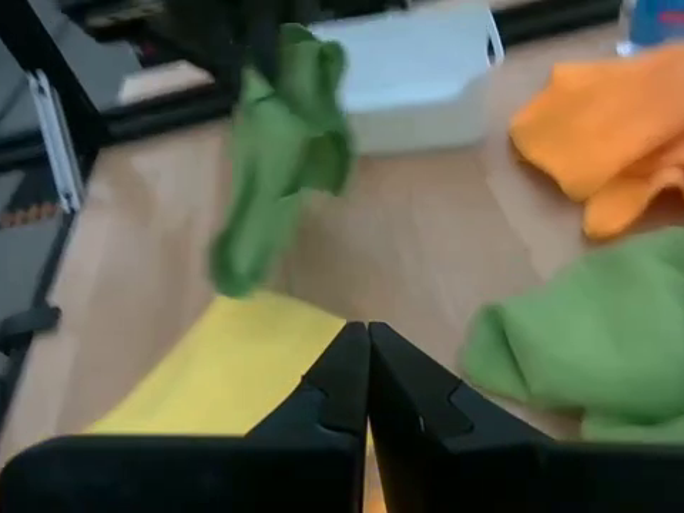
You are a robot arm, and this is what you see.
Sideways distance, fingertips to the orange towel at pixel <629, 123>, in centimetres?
right 22 cm

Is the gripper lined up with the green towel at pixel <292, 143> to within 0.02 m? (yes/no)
no

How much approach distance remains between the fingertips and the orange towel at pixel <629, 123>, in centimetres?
27 cm

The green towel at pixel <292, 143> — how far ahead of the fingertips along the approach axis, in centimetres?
17 cm

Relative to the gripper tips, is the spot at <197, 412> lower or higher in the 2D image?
lower

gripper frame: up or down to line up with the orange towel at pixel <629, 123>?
up

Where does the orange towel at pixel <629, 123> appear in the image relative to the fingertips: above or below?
above

